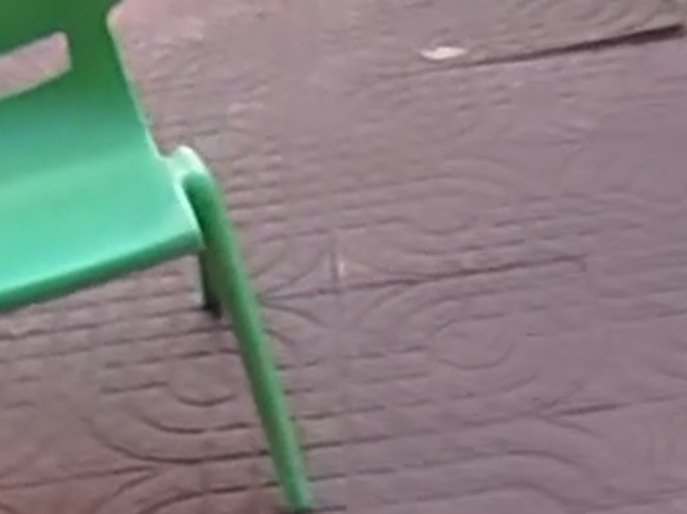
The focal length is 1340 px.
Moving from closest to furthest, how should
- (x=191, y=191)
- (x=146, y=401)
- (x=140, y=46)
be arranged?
(x=191, y=191) → (x=146, y=401) → (x=140, y=46)

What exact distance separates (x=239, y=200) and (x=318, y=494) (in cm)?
49.0

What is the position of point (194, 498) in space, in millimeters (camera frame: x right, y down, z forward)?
(-120, 194, 1077)

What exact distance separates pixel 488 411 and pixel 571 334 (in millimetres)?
127

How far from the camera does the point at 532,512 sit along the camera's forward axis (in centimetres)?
101.1

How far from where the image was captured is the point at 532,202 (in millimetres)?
1404

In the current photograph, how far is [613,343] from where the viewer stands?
118.3 centimetres

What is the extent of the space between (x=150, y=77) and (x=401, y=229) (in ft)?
1.895

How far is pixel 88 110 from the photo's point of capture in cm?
108.1

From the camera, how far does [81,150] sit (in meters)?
1.048

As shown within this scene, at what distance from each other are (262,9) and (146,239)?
107.5 centimetres

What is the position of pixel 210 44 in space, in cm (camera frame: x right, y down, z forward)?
(-18.5, -29.7, 187.4)

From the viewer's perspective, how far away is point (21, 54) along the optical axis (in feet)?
3.547

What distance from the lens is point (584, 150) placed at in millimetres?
1479

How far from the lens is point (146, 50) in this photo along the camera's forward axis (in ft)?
6.170

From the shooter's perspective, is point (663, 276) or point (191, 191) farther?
point (663, 276)

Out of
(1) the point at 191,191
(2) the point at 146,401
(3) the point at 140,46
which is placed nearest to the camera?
(1) the point at 191,191

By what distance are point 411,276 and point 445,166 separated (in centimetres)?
19.7

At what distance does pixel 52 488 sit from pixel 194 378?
171mm

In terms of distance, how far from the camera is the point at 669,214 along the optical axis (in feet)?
4.387

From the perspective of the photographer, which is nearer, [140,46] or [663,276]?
[663,276]

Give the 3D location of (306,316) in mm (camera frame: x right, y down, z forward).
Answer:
(-35, 56, 1272)
